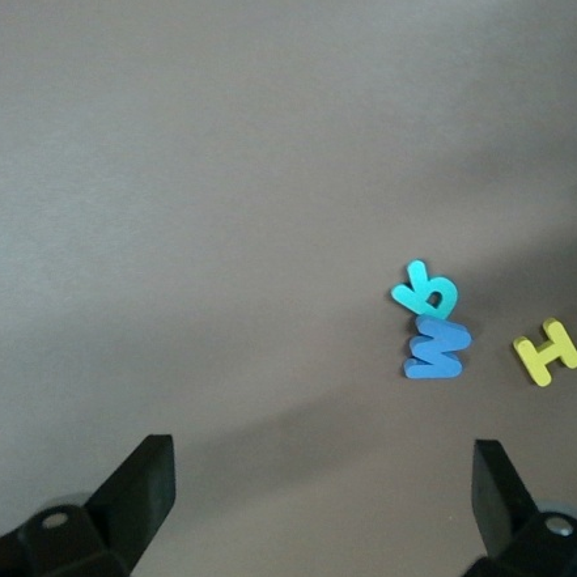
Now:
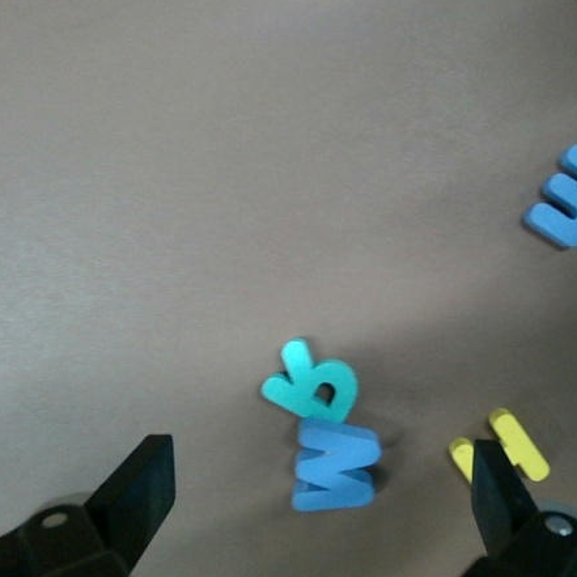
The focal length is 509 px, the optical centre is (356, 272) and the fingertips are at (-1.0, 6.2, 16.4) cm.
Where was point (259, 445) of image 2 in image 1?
[386, 331]
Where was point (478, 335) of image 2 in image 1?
[542, 266]
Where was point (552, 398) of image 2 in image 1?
out of view
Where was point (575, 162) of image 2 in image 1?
out of view
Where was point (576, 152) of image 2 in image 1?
out of view
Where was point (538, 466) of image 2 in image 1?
[573, 358]
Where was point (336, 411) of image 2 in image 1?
[442, 311]
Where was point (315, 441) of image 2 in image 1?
[427, 330]
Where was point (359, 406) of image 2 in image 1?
[457, 309]
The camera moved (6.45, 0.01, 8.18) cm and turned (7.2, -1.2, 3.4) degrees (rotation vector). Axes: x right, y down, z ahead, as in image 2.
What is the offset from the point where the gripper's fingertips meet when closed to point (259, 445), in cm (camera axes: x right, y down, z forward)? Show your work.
Match in image 1: (386, 331)
Lens distortion: small
With the camera's turn undone = (386, 331) rotated by (-7.2, 1.2, -3.4) degrees = (403, 395)
Disparity in x = 403 - 259 = 144 px
Pixels from centre = 403 - 356 = 47 px
Depth = (focal length * move right - pixels from centre * move ahead) / disparity = (509 * 6.45 - 47 * 8.18) / 144 = (3283.05 - 384.46) / 144 = 2898.59 / 144 = 20.1 cm
Right of the camera = (x - centre x) * depth / focal length = (259 - 356) * 20.1 / 509 = -3.8 cm
Down from the camera = (y - centre y) * depth / focal length = (445 - 272) * 20.1 / 509 = 6.8 cm
Offset = (right, down, depth) - fingertips = (-3.8, 6.8, 20.1) - (-1.0, 6.2, 16.4) = (-2.8, 0.6, 3.7) cm
Between the fingers? no
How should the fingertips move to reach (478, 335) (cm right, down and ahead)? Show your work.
Match in image 1: (542, 266)
Lens distortion: small
With the camera's turn undone = (542, 266) rotated by (-7.2, 1.2, -3.4) degrees = (556, 319)
Disparity in x = 556 - 478 = 78 px
Pixels from centre = 556 - 356 = 200 px
Depth = (focal length * move right - pixels from centre * move ahead) / disparity = (509 * 6.45 - 200 * 8.18) / 78 = (3283.05 - 1636) / 78 = 1647.05 / 78 = 21.1 cm
Right of the camera = (x - centre x) * depth / focal length = (478 - 356) * 21.1 / 509 = 5.1 cm
Down from the camera = (y - centre y) * depth / focal length = (335 - 272) * 21.1 / 509 = 2.6 cm
Offset = (right, down, depth) - fingertips = (5.1, 2.6, 21.1) - (-1.0, 6.2, 16.4) = (6.1, -3.6, 4.7) cm
Between the fingers? no
